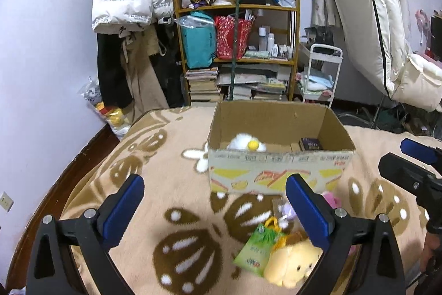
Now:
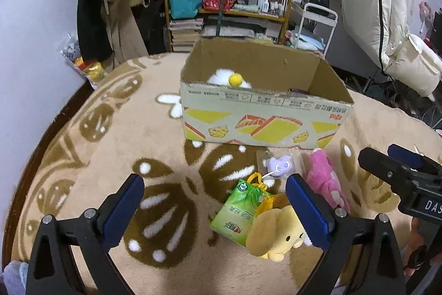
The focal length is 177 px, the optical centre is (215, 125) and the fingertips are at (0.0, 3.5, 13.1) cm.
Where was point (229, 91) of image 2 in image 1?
[248, 155]
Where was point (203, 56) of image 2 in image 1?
[223, 117]
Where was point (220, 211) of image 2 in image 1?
[242, 250]
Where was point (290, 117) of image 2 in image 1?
[300, 169]
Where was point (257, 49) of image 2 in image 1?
[270, 107]
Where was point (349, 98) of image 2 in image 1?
[351, 144]
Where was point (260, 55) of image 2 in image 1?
[273, 113]
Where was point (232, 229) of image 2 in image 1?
[252, 264]
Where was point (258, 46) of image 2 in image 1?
[271, 105]
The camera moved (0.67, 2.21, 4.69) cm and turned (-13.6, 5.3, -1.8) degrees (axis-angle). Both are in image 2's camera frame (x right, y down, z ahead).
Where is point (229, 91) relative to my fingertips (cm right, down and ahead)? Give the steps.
Same point in image 1: (248, 155)
Lens distortion: small
Without the rotation = (248, 155) rotated by (13.6, -5.3, 1.8) degrees = (231, 113)
Parallax in y = 113 - 91 = 22 px
Pixels from centre = 113 - 125 = -12 px
Depth = (focal length × move down - pixels from centre × move ahead) / parallax = (177 × 2.21 - (-12) × 4.69) / 22 = (391.17 - (-56.28)) / 22 = 447.45 / 22 = 20.3 cm
Right of the camera = (x - centre x) × depth / focal length = (229 - 215) × 20.3 / 177 = 1.6 cm
Down from the camera = (y - centre y) × depth / focal length = (91 - 125) × 20.3 / 177 = -3.9 cm
From the fingertips = (right, down, depth) - fingertips = (1.6, -3.9, 20.3) - (0.0, 3.5, 13.1) = (1.6, -7.4, 7.2) cm
Between the fingers? no
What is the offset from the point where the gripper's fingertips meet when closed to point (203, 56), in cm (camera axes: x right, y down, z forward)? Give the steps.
Same point in image 1: (223, 117)
Lens distortion: too large to triangulate
Depth by eye ≈ 30.7 cm
Right of the camera ≈ -2.1 cm
Down from the camera ≈ -12.7 cm
From the fingertips = (right, down, depth) - fingertips = (-2.1, -12.7, 30.7) - (0.0, 3.5, 13.1) = (-2.1, -16.2, 17.6) cm
Between the fingers? no
